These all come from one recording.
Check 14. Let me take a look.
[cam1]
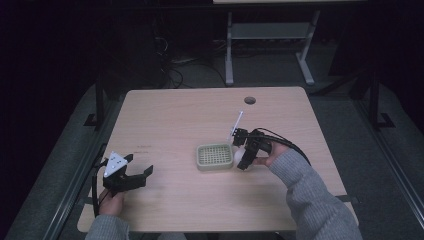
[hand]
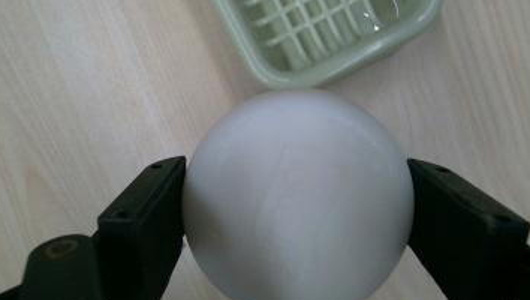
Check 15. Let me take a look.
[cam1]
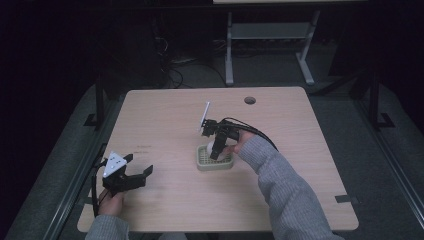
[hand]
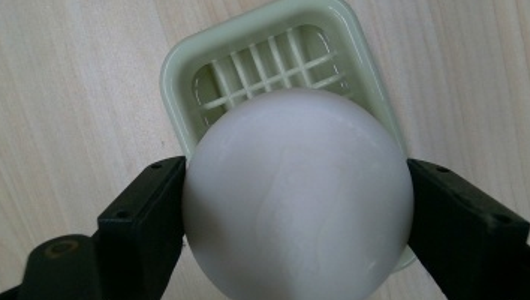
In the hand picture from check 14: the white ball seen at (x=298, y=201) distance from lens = 3 inches.
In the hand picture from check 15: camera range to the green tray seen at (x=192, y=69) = 6 inches.
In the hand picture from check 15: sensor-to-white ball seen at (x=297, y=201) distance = 3 inches.
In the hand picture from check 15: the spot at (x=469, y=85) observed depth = 6 inches.
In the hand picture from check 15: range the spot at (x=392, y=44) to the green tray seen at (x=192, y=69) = 4 inches.
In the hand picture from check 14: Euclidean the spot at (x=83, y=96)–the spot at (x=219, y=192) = 5 inches.
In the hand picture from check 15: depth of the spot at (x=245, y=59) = 6 inches.
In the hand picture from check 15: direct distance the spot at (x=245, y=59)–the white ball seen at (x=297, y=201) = 4 inches.
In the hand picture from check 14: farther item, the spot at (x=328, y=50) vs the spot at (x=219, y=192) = The spot at (x=328, y=50).
